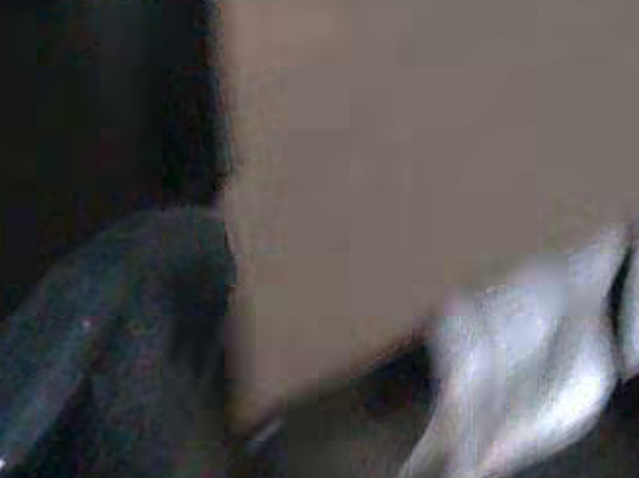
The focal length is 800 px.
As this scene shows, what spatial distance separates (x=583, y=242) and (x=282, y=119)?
0.163 m

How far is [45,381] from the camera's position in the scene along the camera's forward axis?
0.214 feet

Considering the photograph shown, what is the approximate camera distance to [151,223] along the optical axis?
3.49 inches

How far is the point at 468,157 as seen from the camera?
0.820ft

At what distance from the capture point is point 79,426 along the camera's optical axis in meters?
0.067

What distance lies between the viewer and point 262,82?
0.192 meters

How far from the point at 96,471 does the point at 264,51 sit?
0.132m

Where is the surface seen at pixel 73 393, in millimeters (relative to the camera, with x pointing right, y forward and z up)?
(-19, 66, -12)

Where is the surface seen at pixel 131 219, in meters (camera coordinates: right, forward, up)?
(-0.020, 0.089, 0.002)

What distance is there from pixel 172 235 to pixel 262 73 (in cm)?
11.1

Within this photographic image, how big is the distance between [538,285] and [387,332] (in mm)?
72

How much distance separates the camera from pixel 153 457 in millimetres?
82

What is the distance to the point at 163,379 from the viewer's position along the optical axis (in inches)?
3.26

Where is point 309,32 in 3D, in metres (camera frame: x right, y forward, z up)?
(-0.002, 0.191, 0.050)

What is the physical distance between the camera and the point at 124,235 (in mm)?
85

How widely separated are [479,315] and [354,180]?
99 millimetres

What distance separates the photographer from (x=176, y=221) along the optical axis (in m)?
0.091
